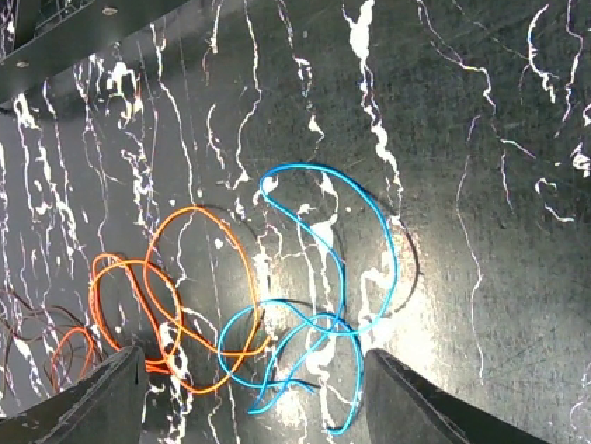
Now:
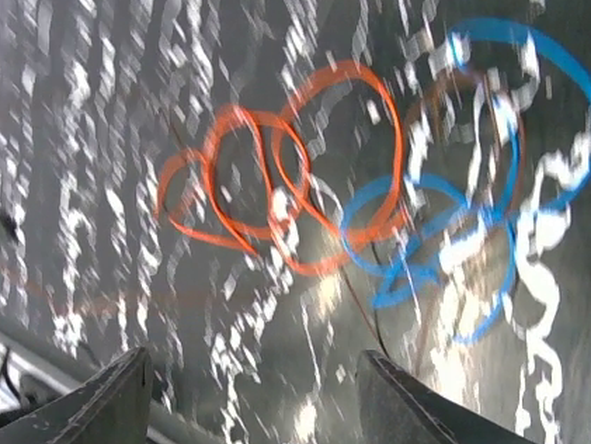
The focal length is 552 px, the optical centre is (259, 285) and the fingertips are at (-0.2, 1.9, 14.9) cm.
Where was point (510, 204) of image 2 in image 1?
[346, 310]
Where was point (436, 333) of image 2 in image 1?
[322, 427]
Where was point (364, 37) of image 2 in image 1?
[191, 176]
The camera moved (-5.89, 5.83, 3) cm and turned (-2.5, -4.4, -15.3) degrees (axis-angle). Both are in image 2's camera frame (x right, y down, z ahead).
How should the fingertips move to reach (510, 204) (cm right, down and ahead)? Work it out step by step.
Match in image 1: (346, 310)
Lens distortion: small
Without the rotation = (346, 310) rotated by (2.5, 4.4, 15.3) degrees = (383, 314)
Disparity in x = 383 - 510 = -127 px
Pixels from centre = 383 - 259 = 124 px
Depth = (focal length * move right - pixels from centre * move ahead) / disparity = (552 * (-5.89) - 124 * 3) / (-127) = (-3251.28 - 372) / (-127) = -3623.28 / (-127) = 28.5 cm
Right of the camera = (x - centre x) * depth / focal length = (510 - 259) * 28.5 / 552 = 13.0 cm
Down from the camera = (y - centre y) * depth / focal length = (204 - 285) * 28.5 / 552 = -4.2 cm
Offset = (right, down, depth) - fingertips = (13.0, -4.2, 28.5) - (-0.2, 1.9, 14.9) = (13.2, -6.1, 13.6) cm
Between the fingers? no
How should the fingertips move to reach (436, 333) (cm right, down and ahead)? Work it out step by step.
Match in image 1: (322, 427)
Lens distortion: small
Without the rotation = (322, 427) rotated by (2.5, 4.4, 15.3) degrees = (327, 420)
Disparity in x = 327 - 436 = -109 px
Pixels from centre = 327 - 259 = 68 px
Depth = (focal length * move right - pixels from centre * move ahead) / disparity = (552 * (-5.89) - 68 * 3) / (-109) = (-3251.28 - 204) / (-109) = -3455.28 / (-109) = 31.7 cm
Right of the camera = (x - centre x) * depth / focal length = (436 - 259) * 31.7 / 552 = 10.2 cm
Down from the camera = (y - centre y) * depth / focal length = (333 - 285) * 31.7 / 552 = 2.8 cm
Offset = (right, down, depth) - fingertips = (10.2, 2.8, 31.7) - (-0.2, 1.9, 14.9) = (10.4, 0.9, 16.8) cm
Between the fingers? no
